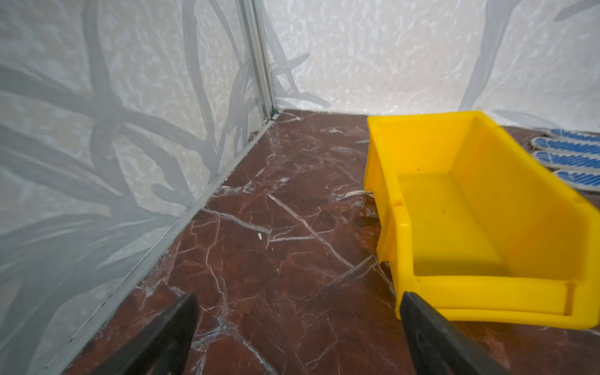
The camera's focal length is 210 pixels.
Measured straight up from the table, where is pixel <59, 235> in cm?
4.5 cm
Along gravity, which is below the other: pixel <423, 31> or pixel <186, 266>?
pixel <186, 266>
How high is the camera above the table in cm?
19.9 cm
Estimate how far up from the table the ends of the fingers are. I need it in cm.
9.8 cm
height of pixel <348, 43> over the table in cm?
10.4 cm
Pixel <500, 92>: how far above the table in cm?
3.2 cm
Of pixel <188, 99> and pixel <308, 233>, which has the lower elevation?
pixel <308, 233>
